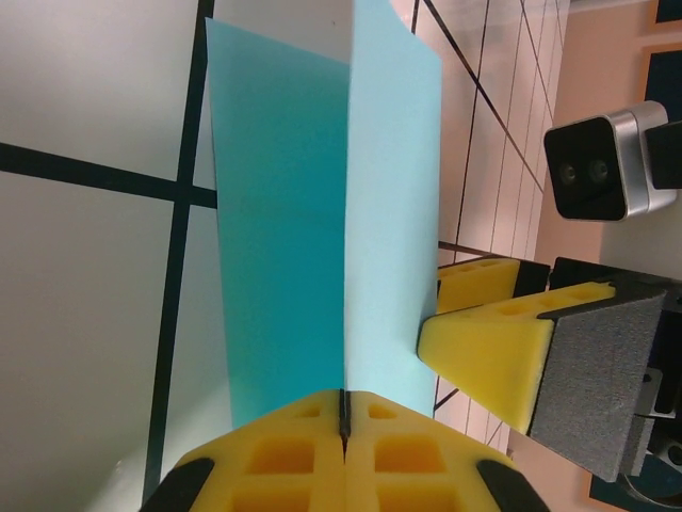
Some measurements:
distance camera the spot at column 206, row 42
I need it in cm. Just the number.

8.6

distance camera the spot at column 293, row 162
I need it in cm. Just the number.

11.6

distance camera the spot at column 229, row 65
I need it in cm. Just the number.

9.2

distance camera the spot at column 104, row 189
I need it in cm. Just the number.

7.3

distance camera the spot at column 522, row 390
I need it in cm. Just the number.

12.1

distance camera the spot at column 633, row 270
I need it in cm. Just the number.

16.3

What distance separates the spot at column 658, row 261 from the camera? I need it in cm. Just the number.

15.6

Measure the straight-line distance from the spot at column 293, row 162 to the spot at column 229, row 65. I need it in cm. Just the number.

3.1

